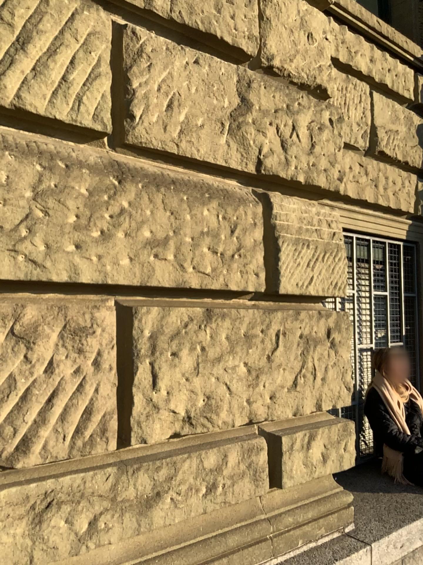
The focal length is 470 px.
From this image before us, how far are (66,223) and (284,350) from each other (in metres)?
1.02

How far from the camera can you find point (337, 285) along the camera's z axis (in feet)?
7.20

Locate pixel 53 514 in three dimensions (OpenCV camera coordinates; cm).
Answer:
(-44, 66, 132)

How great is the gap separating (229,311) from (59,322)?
658mm

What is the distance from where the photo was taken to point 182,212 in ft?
5.53

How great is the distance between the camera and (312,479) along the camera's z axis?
203 centimetres

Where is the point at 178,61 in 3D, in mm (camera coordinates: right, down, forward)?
(-122, -815, 1794)

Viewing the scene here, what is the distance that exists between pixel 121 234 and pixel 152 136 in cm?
40

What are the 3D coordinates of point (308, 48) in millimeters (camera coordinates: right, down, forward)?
(477, -1108, 2297)

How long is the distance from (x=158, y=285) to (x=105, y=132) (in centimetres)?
54

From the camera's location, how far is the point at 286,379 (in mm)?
1939

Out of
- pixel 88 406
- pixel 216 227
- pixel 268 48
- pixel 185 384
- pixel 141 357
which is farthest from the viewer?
pixel 268 48

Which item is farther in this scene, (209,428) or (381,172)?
(381,172)

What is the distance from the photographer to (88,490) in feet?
4.54

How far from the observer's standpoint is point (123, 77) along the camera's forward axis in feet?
5.28

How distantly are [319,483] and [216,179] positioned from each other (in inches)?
55.1

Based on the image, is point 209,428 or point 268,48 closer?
point 209,428

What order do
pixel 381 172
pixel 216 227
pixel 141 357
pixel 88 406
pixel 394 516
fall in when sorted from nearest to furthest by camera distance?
pixel 88 406 → pixel 141 357 → pixel 216 227 → pixel 394 516 → pixel 381 172

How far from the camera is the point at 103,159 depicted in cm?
151

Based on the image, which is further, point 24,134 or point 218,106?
point 218,106

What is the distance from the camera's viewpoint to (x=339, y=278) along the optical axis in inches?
87.0

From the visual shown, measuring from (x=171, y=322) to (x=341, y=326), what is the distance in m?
0.93

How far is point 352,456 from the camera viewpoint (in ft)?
7.19
